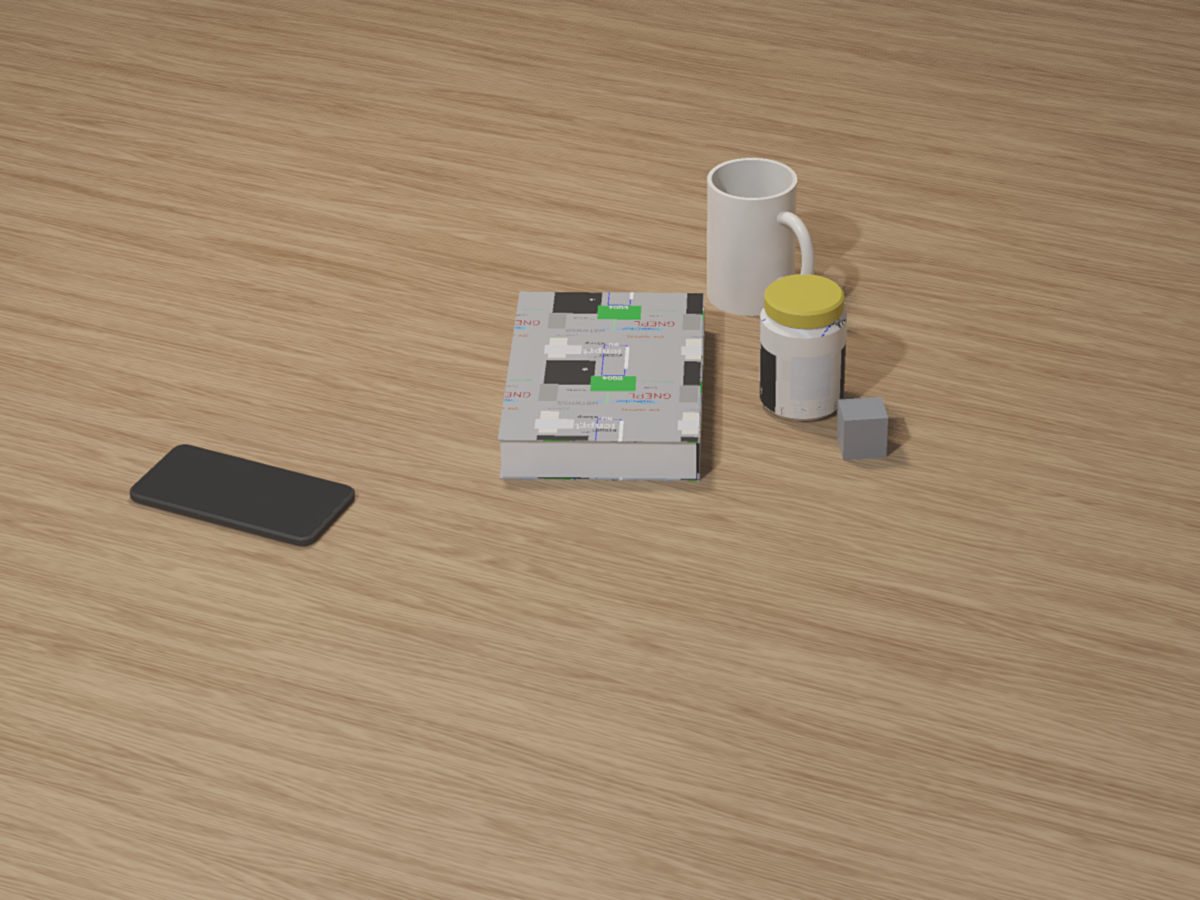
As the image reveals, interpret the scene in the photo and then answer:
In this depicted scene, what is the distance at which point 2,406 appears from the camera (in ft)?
6.819

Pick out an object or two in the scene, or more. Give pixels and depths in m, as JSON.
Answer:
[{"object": "mug", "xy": [752, 232], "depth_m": 2.128}, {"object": "block", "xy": [862, 428], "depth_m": 1.980}]

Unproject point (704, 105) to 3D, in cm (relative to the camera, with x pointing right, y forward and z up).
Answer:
(9.5, 248.5, 31.5)

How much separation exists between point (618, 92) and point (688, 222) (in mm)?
258

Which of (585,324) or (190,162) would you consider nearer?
(585,324)

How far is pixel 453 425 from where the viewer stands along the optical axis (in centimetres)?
204.4

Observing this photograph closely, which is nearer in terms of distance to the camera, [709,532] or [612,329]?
[709,532]

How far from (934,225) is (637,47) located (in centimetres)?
43.6

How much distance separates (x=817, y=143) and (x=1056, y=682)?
0.779 m

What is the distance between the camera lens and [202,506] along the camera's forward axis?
1946 mm

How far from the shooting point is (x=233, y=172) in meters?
2.393

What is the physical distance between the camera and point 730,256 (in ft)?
7.039

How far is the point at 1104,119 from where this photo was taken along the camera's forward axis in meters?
2.446

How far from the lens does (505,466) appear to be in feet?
6.491

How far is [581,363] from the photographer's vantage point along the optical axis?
2.049m

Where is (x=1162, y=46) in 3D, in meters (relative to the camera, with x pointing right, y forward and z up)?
(0.532, 2.571, 0.381)

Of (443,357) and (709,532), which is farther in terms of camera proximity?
(443,357)

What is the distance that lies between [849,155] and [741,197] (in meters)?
0.309
